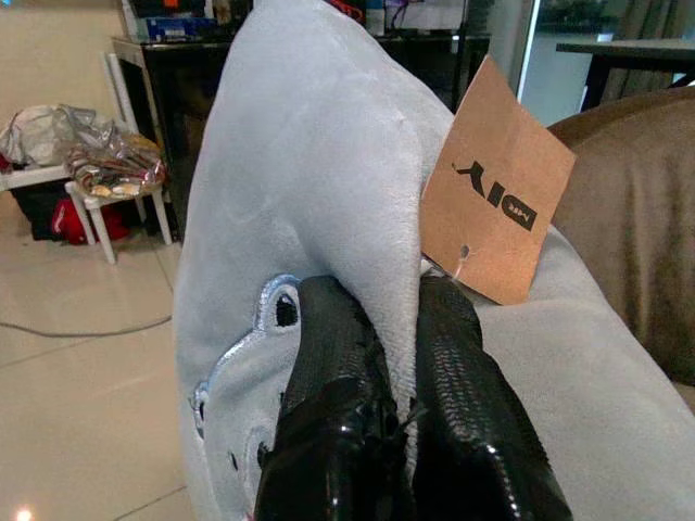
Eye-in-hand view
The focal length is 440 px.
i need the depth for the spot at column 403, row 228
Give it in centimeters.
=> 7.5 cm
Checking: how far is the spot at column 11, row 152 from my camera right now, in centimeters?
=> 153.4 cm
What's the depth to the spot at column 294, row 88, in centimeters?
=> 12.6 cm
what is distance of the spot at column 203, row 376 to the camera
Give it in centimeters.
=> 14.5 cm
